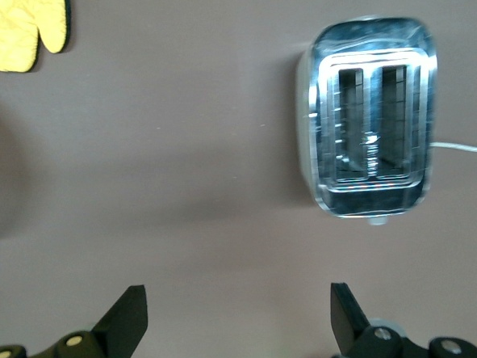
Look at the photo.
**What's the sideways correction so the jaws line up with the toaster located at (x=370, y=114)? (Unit: centimeters)**
15.1 to the right

**What's the vertical misalignment between the gripper heading and the toaster, seen in the wrist cam? (Unit: centimeters)**
10.9 up

**How far to go forward till I'm level with the toaster? (Unit: centimeters) Digits only.**
23.3

